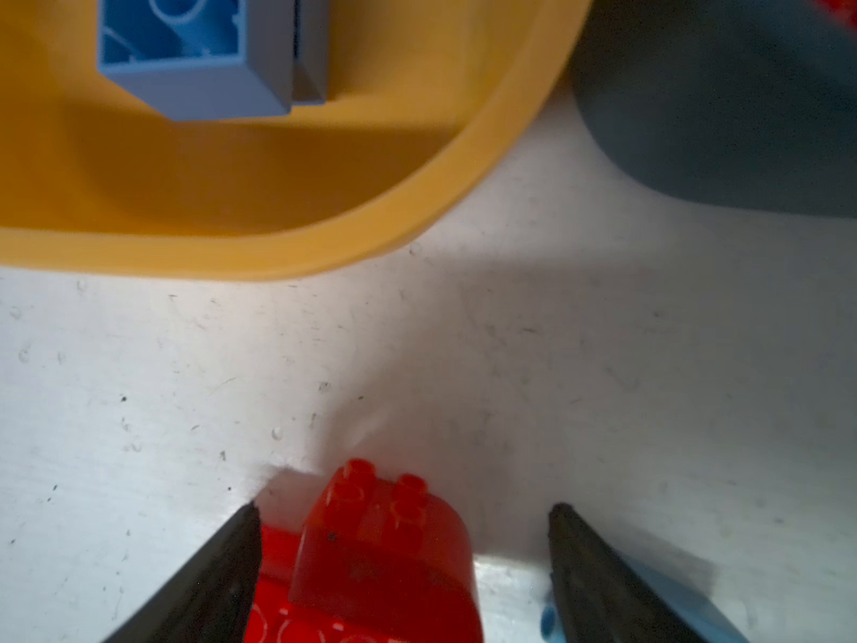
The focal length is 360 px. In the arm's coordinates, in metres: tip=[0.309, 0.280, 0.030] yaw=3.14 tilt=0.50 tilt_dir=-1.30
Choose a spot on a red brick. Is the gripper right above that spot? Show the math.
Red brick: at (383, 534)
Going straight down, the gripper lands at: (402, 522)
Offset right in the picture ≈ -0.003 m
Offset up in the picture ≈ 0.001 m
Picture right, in the arm's axes = (cos(yaw), sin(yaw)) = (cos(3.14), sin(3.14)) = (-1.000, 0.002)
Picture up, in the arm's axes = (-sin(yaw), cos(yaw)) = (-0.002, -1.000)
Move = offset right · picture right + offset up · picture up = -0.003 · (-1.000, 0.002) + 0.001 · (-0.002, -1.000) = (0.003, -0.001) m
Target = tip + move = (0.309, 0.280) + (0.003, -0.001) = (0.312, 0.279) m
Distance to move = √(0.003² + (-0.001)²) = 0.003 m
Lined up (within 0.02 m)? 0.003 < 0.02, so yes
